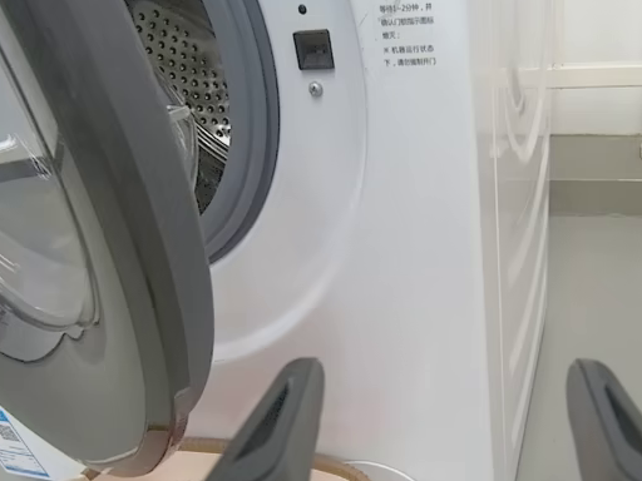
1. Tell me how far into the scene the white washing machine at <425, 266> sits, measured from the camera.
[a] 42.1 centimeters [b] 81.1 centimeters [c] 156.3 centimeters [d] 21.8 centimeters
a
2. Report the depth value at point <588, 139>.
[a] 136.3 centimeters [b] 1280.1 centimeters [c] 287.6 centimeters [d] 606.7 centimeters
a
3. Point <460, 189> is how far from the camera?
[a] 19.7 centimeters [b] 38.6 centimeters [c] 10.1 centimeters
b
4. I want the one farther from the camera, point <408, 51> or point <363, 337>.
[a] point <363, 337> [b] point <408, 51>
a
